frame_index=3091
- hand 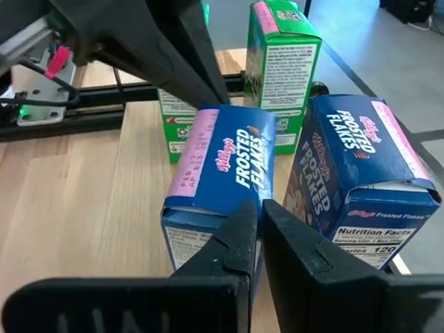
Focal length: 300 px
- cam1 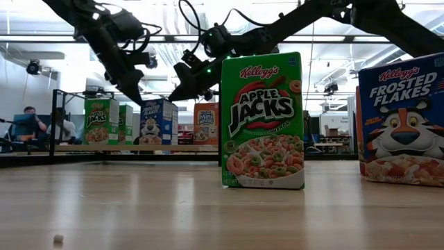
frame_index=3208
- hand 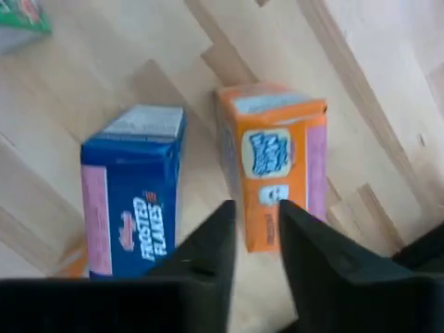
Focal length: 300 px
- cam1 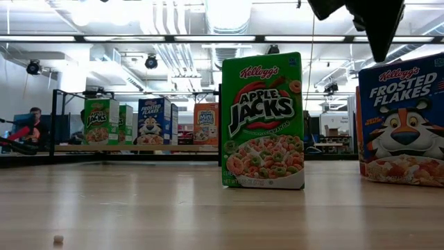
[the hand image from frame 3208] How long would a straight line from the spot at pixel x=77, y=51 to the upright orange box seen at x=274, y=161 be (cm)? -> My estimate is 18.2cm.
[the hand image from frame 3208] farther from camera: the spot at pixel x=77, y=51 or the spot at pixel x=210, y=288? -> The spot at pixel x=77, y=51 lies farther out.
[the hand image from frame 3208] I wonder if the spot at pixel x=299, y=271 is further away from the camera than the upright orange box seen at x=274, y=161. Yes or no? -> no
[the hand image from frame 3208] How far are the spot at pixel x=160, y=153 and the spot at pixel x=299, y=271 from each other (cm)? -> My estimate is 8.1cm.
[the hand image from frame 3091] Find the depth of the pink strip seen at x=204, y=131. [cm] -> Depth: 13.8cm.
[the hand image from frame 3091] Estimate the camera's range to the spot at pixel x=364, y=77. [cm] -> Depth: 201.7cm.
